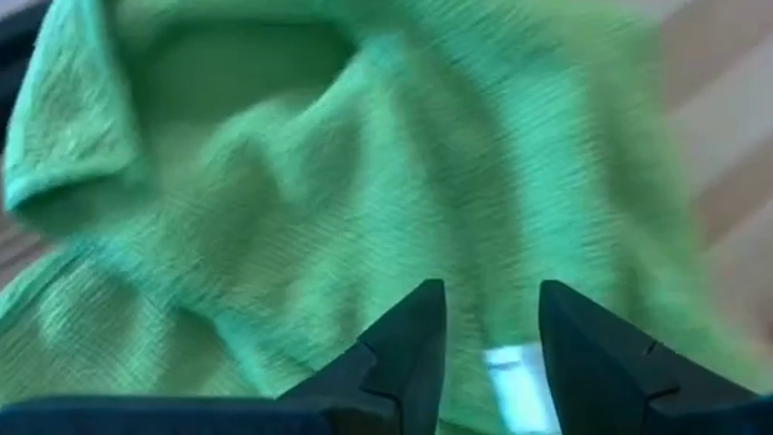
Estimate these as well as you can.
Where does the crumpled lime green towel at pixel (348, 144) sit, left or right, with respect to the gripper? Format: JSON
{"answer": "left"}
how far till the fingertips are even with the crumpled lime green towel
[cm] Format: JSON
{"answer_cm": 1.6}
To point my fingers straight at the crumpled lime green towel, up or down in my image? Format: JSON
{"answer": "up"}
